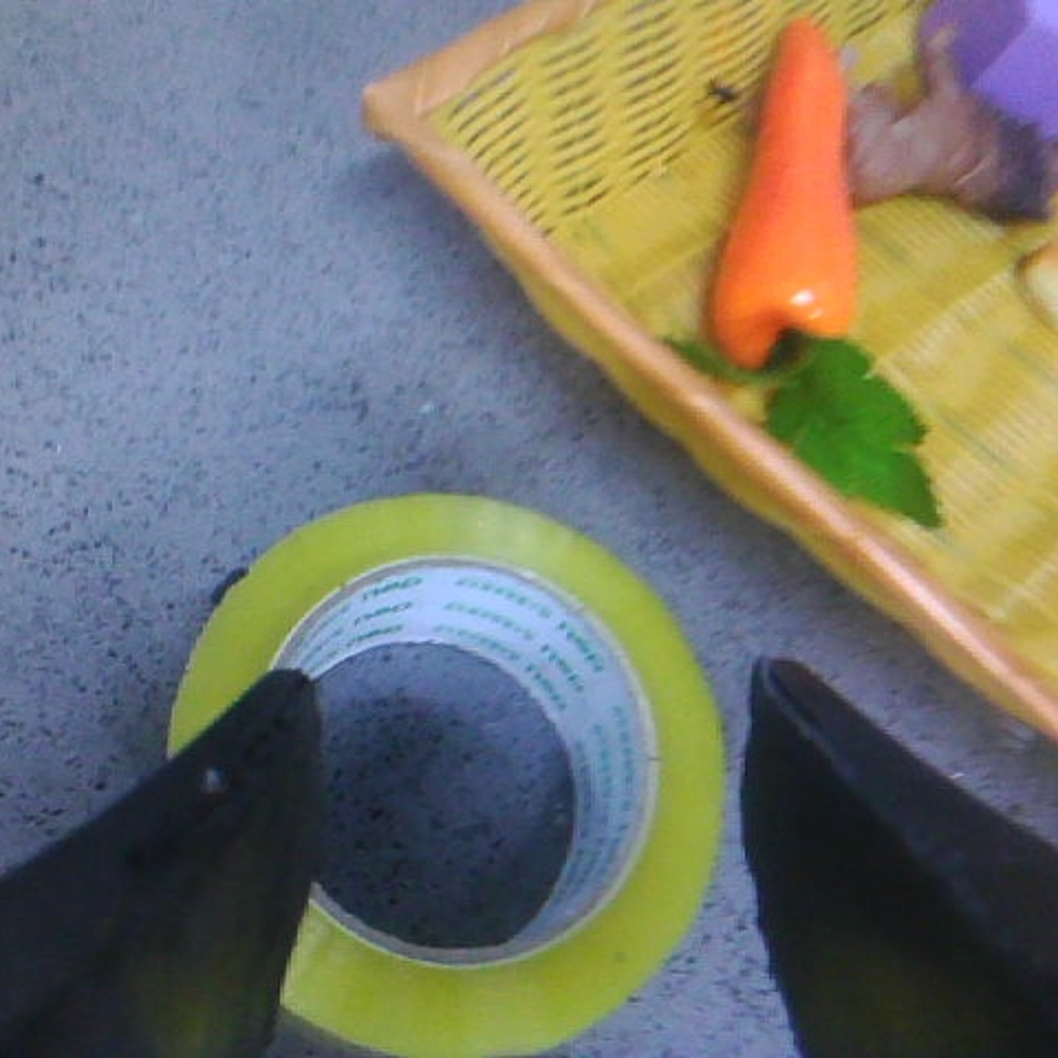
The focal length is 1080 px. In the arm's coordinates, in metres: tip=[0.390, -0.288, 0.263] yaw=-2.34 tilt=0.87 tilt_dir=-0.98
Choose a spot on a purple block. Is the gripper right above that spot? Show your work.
Purple block: pixel (1048, 58)
Spot straight below the gripper: (374, 907)
Gap right in the image ~ 0.202 m
Gap up in the image ~ 0.280 m
Image right, in the arm's axes = (cos(yaw), sin(yaw)) = (cos(-2.34), sin(-2.34)) = (-0.696, -0.718)
Image up, in the arm's axes = (-sin(yaw), cos(yaw)) = (0.718, -0.696)
Move = gap right * image right + gap up * image up = 0.202 * (-0.696, -0.718) + 0.280 * (0.718, -0.696) = (0.060, -0.340) m
Target = tip + move = (0.390, -0.288) + (0.060, -0.340) = (0.450, -0.628) m
Distance to move = sqrt(0.060**2 + (-0.340)**2) = 0.345 m
Lined up (within 0.02 m)? 0.345 >= 0.02, so no
